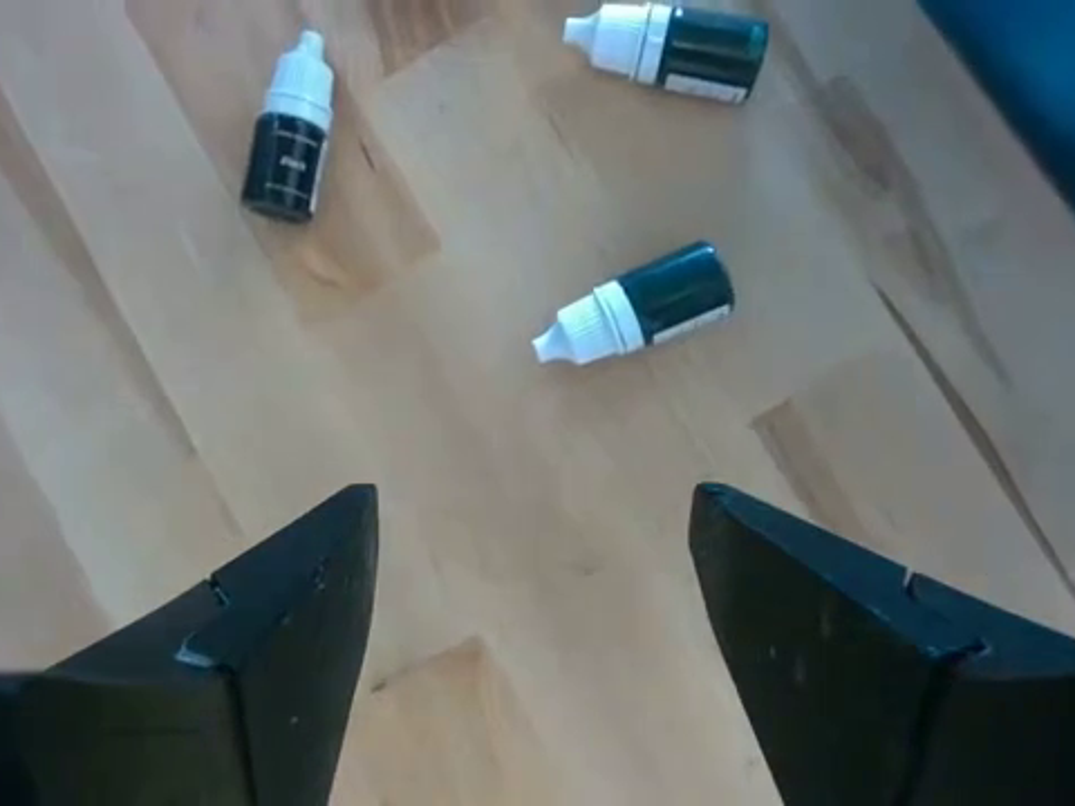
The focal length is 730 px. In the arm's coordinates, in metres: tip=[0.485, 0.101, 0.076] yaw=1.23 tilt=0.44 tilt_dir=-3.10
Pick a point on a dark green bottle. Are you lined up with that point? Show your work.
Dark green bottle: pixel (639, 303)
Spot straight below the gripper: (580, 490)
Error right in the image ~ 0.015 m
Error up in the image ~ 0.046 m
Image right, in the arm's axes = (cos(yaw), sin(yaw)) = (cos(1.23), sin(1.23)) = (0.334, 0.942)
Image up, in the arm's axes = (-sin(yaw), cos(yaw)) = (-0.942, 0.334)
Move = error right * image right + error up * image up = 0.015 * (0.334, 0.942) + 0.046 * (-0.942, 0.334) = (-0.038, 0.029) m
Target = tip + move = (0.485, 0.101) + (-0.038, 0.029) = (0.447, 0.130) m
Length of the move = sqrt((-0.038)**2 + 0.029**2) = 0.048 m
Lined up (within 0.02 m)? 0.048 >= 0.02, so no
